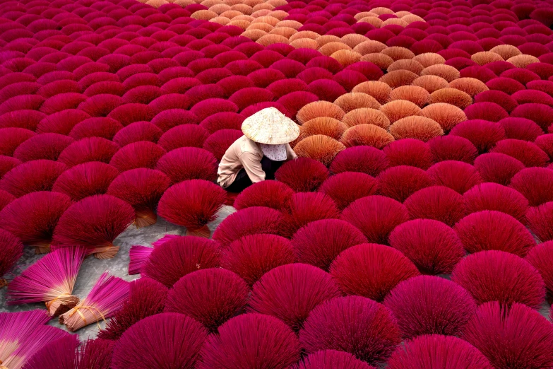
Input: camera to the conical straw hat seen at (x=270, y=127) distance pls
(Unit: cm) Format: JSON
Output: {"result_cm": 444.0}
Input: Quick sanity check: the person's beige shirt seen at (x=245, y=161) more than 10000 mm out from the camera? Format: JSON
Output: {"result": false}
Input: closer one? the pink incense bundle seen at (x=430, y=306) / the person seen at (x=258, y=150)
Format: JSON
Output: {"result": "pink incense bundle"}
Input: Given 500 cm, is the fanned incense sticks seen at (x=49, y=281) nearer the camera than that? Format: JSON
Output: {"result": true}
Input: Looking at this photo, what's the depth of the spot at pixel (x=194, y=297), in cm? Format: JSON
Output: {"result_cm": 346.4}
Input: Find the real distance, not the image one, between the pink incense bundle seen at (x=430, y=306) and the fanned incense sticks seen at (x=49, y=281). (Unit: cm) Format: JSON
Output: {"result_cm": 222.1}
